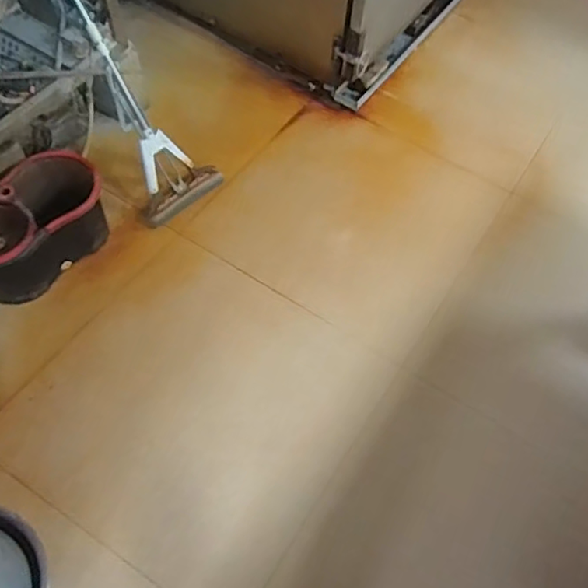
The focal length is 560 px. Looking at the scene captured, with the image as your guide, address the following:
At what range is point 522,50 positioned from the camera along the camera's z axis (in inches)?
98.20

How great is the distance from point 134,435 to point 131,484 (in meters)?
0.130

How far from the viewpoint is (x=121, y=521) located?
1.356 m

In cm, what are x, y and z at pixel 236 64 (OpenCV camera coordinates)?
(-20.8, -85.7, 218.5)

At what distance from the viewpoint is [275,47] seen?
7.256ft

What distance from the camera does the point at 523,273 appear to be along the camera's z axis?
67.87 inches

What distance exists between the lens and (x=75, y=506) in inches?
54.44

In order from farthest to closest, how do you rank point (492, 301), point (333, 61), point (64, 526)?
point (333, 61), point (492, 301), point (64, 526)

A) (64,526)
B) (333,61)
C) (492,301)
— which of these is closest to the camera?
(64,526)

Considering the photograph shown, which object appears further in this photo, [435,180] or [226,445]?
[435,180]

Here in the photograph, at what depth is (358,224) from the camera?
1893 mm

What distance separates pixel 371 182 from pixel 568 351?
34.53 inches

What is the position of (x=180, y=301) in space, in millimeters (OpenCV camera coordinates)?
(-334, 29, 1695)

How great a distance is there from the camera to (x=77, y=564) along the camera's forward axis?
51.53 inches

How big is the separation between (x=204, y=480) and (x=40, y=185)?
93.1cm

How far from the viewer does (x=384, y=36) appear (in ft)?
6.874

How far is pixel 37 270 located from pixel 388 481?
3.746ft

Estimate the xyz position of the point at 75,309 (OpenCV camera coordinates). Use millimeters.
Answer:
(-630, 53, 1655)

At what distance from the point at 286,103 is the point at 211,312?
35.85 inches

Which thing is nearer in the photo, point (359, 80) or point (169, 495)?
point (169, 495)

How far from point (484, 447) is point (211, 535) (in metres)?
0.726

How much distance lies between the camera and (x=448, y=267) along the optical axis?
1.774 metres

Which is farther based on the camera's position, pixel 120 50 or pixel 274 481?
pixel 120 50
